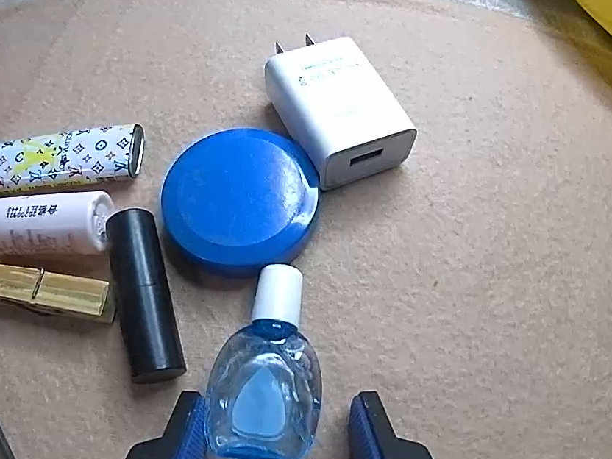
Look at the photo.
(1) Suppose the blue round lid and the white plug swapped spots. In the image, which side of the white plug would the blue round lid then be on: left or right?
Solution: Right
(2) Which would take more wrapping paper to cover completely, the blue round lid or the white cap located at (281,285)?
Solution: The blue round lid
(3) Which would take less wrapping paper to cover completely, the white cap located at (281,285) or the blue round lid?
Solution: The white cap
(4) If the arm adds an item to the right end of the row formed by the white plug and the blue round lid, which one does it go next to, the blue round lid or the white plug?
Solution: The white plug
